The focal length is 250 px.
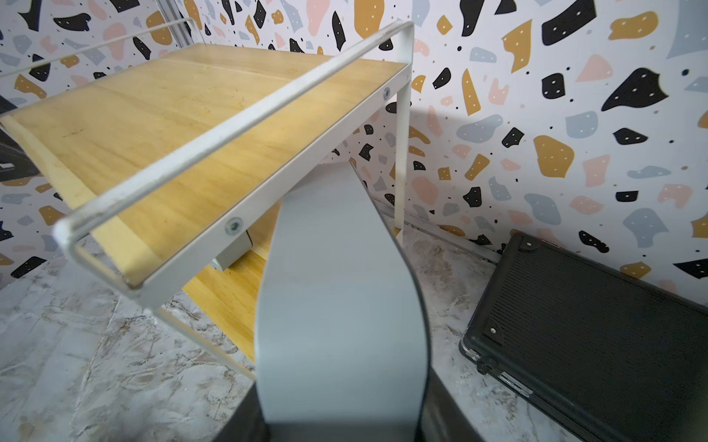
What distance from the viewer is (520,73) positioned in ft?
0.994

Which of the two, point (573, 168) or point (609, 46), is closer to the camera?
point (609, 46)

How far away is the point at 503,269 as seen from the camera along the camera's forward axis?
0.370 meters

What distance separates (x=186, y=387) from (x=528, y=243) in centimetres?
55.9

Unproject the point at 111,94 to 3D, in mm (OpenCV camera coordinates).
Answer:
(-208, -102, 216)

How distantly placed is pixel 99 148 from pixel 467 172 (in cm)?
45.0

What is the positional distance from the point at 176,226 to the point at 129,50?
2.625 ft

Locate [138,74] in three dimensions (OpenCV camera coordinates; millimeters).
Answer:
(-211, -136, 247)

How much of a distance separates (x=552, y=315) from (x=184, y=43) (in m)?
0.970

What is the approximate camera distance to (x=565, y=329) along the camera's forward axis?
0.306 meters

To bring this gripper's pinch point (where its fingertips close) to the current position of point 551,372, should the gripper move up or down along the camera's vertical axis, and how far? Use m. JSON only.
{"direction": "down", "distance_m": 0.111}

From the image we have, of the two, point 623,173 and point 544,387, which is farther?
point 623,173

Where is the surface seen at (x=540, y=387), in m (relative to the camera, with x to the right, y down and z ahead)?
(0.216, 0.176, 0.278)

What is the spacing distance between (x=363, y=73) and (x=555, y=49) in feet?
0.815

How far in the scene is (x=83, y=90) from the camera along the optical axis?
23.4cm

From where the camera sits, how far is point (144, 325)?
439 mm

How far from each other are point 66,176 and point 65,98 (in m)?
0.163

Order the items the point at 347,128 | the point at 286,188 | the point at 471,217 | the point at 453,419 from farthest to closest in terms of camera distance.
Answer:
the point at 471,217 → the point at 347,128 → the point at 286,188 → the point at 453,419

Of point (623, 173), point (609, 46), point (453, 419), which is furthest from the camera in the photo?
point (623, 173)

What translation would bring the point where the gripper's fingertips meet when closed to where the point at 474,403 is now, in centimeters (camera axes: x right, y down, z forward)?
(16.0, 16.9, 22.1)

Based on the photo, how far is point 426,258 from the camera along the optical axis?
46.4 cm

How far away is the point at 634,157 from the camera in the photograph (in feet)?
0.934

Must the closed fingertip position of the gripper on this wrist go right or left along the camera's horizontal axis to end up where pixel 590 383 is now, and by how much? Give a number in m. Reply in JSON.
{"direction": "right", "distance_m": 0.263}

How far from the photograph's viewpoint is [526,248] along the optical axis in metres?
0.381

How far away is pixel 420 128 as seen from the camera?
0.428m

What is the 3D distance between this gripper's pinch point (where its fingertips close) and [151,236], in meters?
0.088

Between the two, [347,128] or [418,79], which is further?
[418,79]
